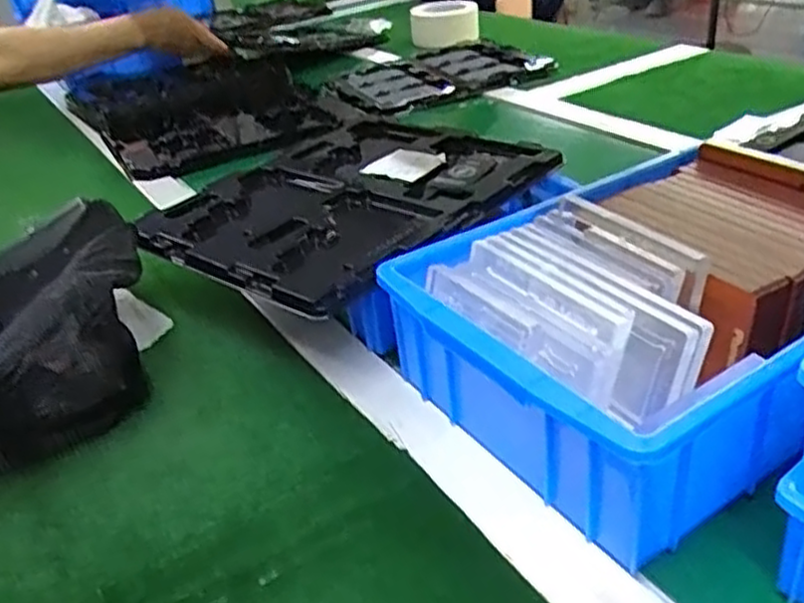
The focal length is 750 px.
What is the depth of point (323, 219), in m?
0.552
